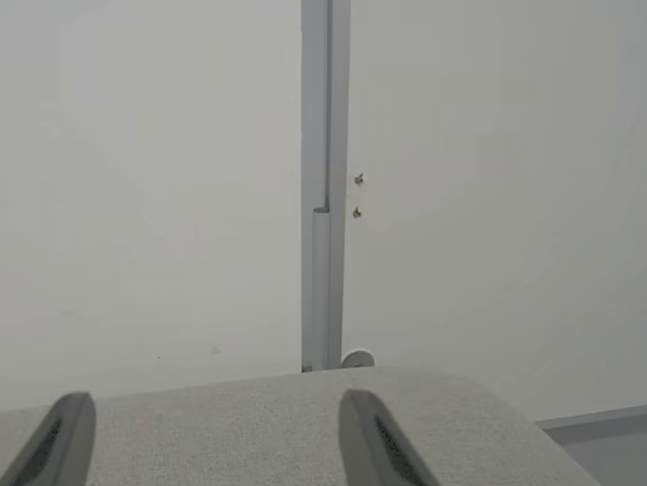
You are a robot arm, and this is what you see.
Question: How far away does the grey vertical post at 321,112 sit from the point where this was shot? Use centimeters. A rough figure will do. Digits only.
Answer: 66

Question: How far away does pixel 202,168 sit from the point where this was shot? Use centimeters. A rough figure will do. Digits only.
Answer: 61

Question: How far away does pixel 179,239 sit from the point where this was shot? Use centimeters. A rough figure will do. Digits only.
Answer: 62

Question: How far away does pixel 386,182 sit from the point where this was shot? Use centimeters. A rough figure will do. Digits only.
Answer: 75

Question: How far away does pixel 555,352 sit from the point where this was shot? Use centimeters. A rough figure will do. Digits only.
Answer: 92

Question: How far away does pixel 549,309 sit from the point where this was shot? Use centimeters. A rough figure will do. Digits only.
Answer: 90

